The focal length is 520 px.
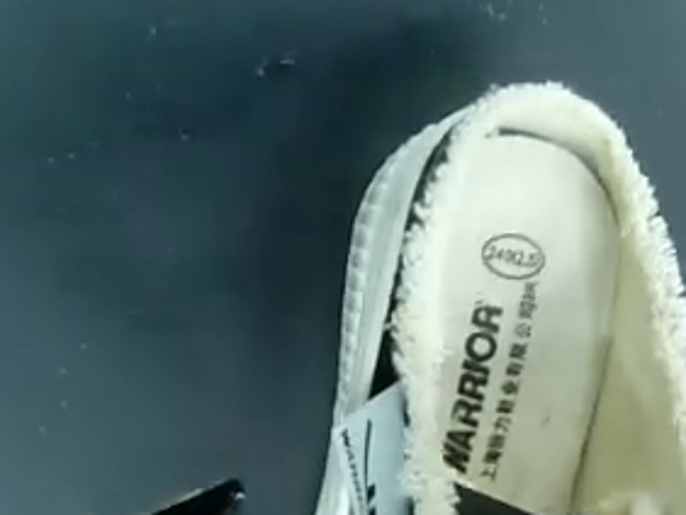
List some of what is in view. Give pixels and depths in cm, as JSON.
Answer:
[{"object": "shoe", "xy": [533, 321], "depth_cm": 13.1}, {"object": "worktop", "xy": [156, 197], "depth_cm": 15.1}]

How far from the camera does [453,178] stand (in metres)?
0.11

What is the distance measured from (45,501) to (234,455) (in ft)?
0.26

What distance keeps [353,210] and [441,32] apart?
0.07 meters

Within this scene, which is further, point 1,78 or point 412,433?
point 1,78

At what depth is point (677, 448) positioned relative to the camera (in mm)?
91

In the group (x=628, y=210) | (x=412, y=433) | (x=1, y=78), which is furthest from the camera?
(x=1, y=78)

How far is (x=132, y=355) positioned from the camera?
151 millimetres

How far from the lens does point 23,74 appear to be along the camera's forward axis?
14.5 cm

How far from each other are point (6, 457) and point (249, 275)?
115 millimetres

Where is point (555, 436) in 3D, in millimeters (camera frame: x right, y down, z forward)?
(61, 50, 131)

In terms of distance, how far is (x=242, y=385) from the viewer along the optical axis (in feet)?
0.51

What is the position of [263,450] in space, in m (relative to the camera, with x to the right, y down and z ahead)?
(-0.026, 0.062, 0.156)

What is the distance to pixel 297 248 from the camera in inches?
6.11

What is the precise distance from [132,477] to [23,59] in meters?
0.15

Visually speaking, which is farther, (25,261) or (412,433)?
(25,261)

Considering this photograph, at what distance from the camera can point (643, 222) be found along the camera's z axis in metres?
0.11

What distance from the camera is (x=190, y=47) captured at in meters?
0.15
